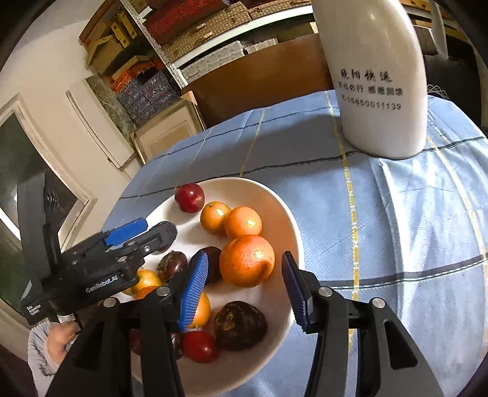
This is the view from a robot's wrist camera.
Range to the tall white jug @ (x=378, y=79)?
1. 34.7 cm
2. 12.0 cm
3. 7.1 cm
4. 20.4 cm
2
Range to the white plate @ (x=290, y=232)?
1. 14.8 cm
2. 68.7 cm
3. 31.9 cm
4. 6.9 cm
1
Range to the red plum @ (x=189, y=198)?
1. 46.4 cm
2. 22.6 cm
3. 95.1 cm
2
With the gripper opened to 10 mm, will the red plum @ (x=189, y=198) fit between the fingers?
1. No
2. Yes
1
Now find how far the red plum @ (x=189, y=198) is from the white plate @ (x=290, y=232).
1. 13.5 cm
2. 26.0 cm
1
